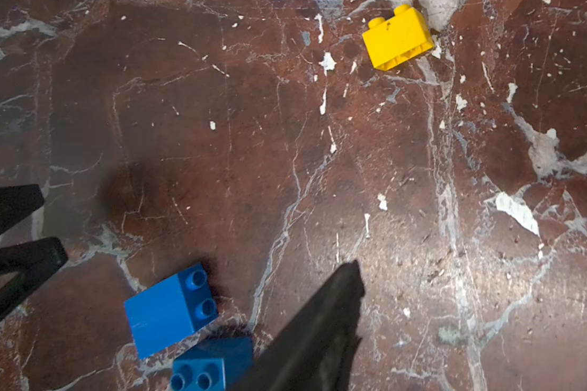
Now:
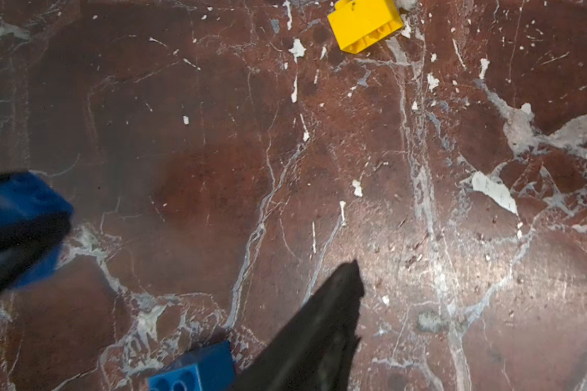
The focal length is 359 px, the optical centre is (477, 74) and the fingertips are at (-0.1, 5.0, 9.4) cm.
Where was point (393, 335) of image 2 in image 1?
[412, 346]
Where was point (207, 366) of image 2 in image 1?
[228, 364]
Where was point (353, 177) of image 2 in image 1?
[379, 191]
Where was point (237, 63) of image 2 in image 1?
[267, 72]
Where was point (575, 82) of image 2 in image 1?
out of view
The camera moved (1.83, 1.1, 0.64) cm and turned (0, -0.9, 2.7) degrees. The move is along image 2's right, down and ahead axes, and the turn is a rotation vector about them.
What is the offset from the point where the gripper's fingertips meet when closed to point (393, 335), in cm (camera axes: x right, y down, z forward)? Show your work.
Same point in image 1: (412, 346)
Lens distortion: small
Without the rotation = (412, 346) rotated by (0, 0.9, -2.7) degrees = (431, 348)
Parallax in x = 431 - 393 = 38 px
Pixels from centre = 431 - 477 = -46 px
Depth = (focal length × move right - pixels from centre × move ahead) / parallax = (359 × 1.83 - (-46) × 0.64) / 38 = (656.97 - (-29.44)) / 38 = 686.41 / 38 = 18.1 cm
Right of the camera ≈ -4.2 cm
Down from the camera ≈ 12.3 cm
Offset = (right, down, depth) - fingertips = (-4.2, 12.3, 18.1) - (-0.1, 5.0, 9.4) = (-4.1, 7.3, 8.7) cm
Between the fingers? no
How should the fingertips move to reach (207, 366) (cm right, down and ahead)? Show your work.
Same point in image 1: (228, 364)
Lens distortion: small
Without the rotation = (228, 364) rotated by (0, 0.9, -2.7) degrees = (250, 372)
Parallax in x = 250 - 207 = 43 px
Pixels from centre = 250 - 477 = -227 px
Depth = (focal length × move right - pixels from centre × move ahead) / parallax = (359 × 1.83 - (-227) × 0.64) / 43 = (656.97 - (-145.28)) / 43 = 802.25 / 43 = 18.7 cm
Right of the camera ≈ -14.1 cm
Down from the camera ≈ 14.3 cm
Offset = (right, down, depth) - fingertips = (-14.1, 14.3, 18.7) - (-0.1, 5.0, 9.4) = (-14.0, 9.3, 9.3) cm
Between the fingers? no
